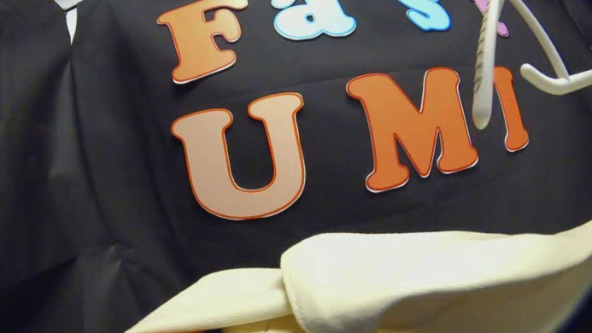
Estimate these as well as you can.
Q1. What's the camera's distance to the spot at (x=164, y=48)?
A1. 62.4 centimetres

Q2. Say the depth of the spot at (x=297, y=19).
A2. 63.3 centimetres

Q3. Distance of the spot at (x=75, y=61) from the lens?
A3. 62.0 centimetres

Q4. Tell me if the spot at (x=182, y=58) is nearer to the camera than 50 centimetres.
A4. no

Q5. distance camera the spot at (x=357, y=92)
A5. 60.9 centimetres

